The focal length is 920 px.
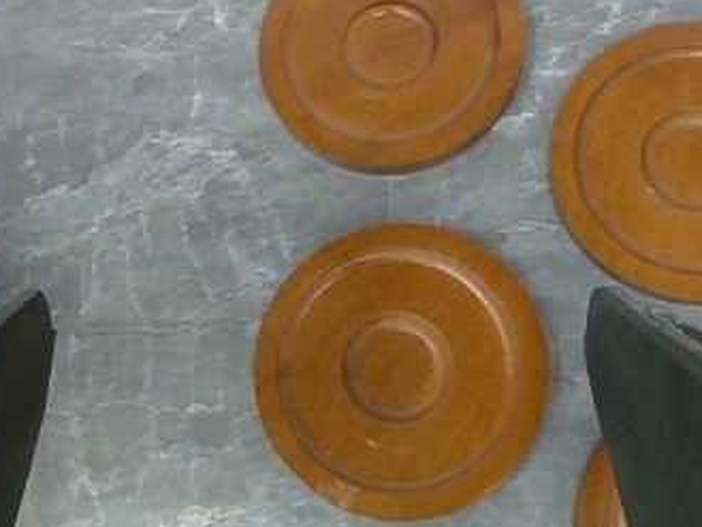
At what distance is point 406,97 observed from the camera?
36.9 cm

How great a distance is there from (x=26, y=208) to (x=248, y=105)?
10.7 centimetres

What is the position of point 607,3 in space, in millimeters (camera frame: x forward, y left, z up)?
(371, -104, 106)

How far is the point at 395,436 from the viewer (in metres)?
0.341

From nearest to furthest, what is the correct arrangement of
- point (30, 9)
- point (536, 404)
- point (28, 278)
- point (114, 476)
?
point (536, 404), point (114, 476), point (28, 278), point (30, 9)

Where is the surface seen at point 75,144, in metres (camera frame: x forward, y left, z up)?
(0.398, 0.121, 0.052)

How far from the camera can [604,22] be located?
0.370 metres

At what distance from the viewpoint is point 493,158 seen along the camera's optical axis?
1.198ft

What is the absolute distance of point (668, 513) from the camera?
0.392 feet

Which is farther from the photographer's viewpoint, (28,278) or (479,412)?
(28,278)

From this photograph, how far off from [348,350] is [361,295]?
2.1cm

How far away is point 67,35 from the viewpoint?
0.411 m

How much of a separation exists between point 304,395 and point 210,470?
48mm

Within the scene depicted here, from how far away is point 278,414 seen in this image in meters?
0.348

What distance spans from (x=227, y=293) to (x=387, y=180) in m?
0.079

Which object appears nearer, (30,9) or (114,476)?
(114,476)

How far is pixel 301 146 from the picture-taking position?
37.9 cm

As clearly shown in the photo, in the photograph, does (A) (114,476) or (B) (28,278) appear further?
(B) (28,278)

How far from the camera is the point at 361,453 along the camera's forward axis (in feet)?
1.123

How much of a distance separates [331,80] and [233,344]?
114mm

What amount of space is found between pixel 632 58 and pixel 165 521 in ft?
0.830

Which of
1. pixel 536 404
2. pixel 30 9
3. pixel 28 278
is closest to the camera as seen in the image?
pixel 536 404

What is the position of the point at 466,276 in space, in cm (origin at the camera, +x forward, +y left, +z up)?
(34.9, -4.3, -0.4)
